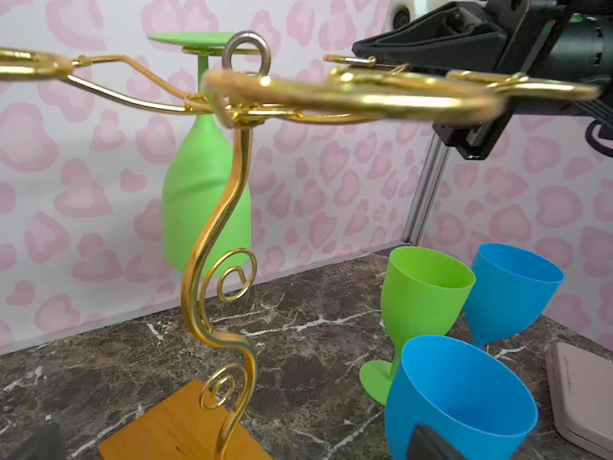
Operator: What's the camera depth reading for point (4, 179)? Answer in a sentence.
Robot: I'd say 34.3 cm.
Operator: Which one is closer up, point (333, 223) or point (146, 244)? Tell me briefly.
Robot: Should be point (146, 244).
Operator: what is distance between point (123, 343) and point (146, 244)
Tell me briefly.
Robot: Roughly 13.6 cm.
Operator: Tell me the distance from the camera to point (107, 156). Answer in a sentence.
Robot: Point (107, 156) sits about 41.2 cm away.
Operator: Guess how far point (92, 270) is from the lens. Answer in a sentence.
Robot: That's 44.7 cm.
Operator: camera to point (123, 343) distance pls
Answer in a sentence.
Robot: Its depth is about 42.9 cm.
